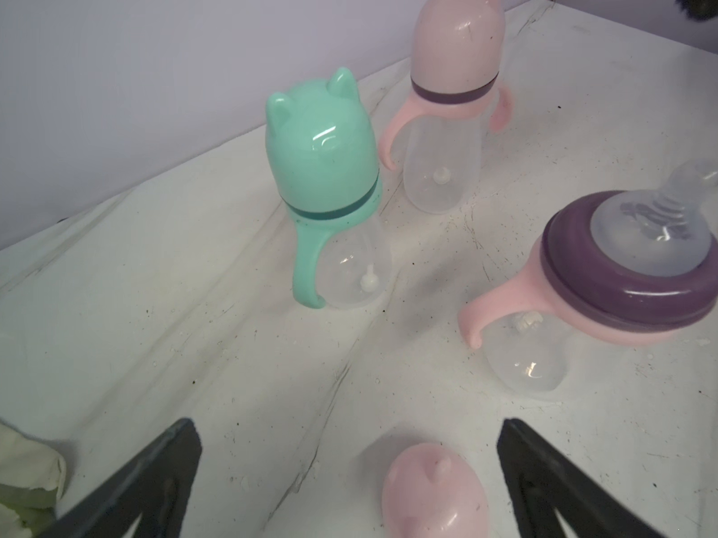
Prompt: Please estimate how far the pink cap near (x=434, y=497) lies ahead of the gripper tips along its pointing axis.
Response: 1.4 in

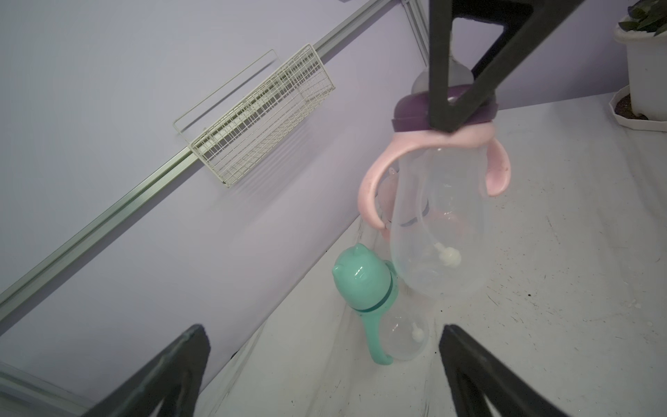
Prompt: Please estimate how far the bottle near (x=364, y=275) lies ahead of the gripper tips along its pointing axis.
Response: 5.7 in

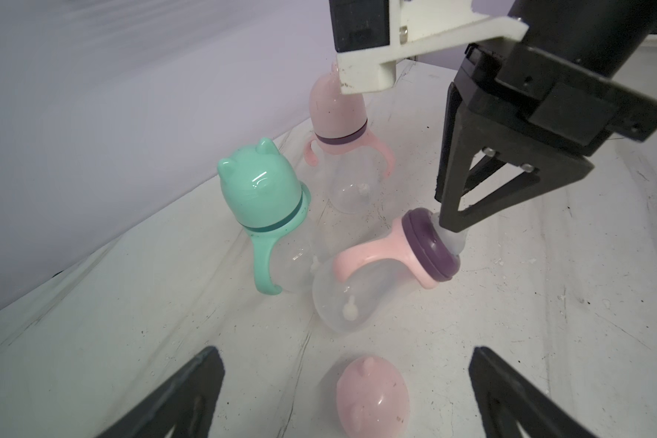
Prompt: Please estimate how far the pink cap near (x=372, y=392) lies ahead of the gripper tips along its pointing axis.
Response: 2.5 in

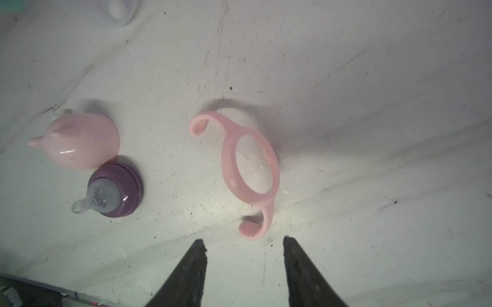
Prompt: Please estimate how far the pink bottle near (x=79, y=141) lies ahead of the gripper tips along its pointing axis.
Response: 4.3 in

